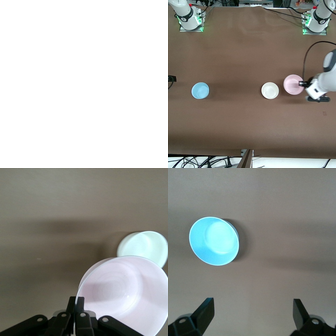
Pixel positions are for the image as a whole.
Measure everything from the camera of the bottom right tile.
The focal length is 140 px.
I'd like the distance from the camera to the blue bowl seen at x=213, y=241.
14.5 inches
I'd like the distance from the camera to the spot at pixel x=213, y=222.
13.6 inches
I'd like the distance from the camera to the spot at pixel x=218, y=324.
19.2 inches
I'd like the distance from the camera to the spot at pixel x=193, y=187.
13.0 inches
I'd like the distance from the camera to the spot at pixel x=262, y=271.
15.1 inches
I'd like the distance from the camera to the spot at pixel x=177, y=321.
4.3 inches
